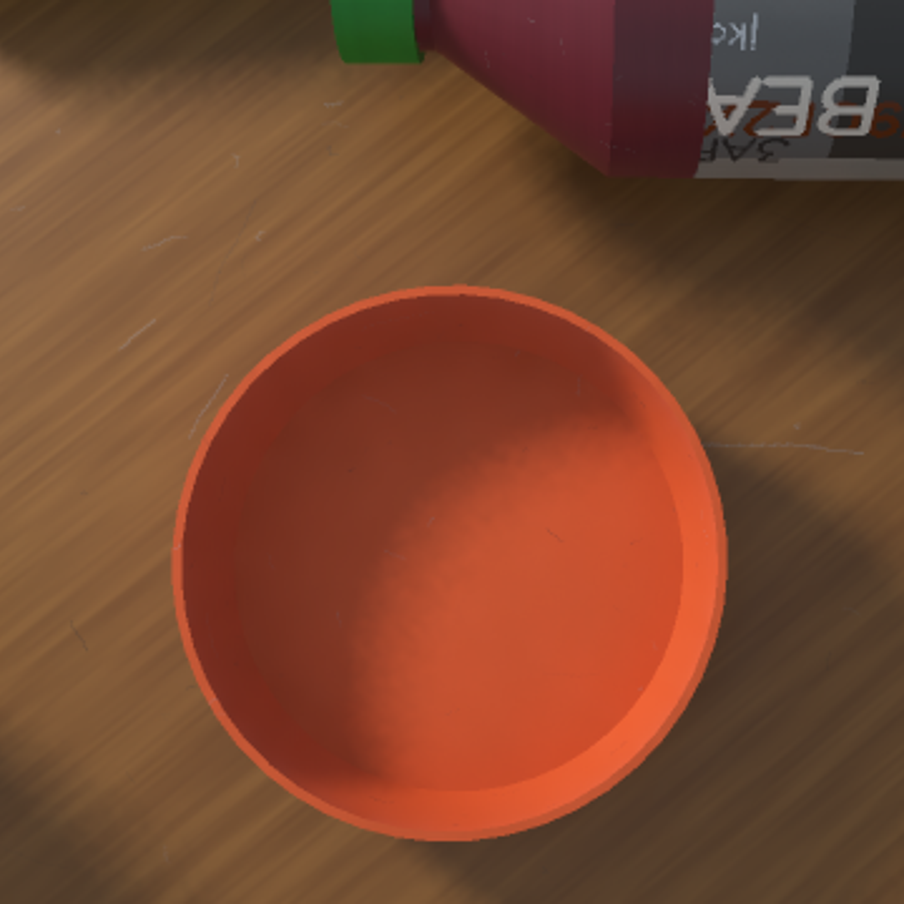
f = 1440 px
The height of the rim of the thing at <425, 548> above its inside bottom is 2.0 cm.
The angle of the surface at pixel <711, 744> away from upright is 90 deg.
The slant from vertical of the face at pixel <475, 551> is 90 deg.
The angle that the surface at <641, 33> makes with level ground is 40 deg.
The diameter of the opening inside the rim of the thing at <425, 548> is 9.0 cm.
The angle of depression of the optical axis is 82 deg.
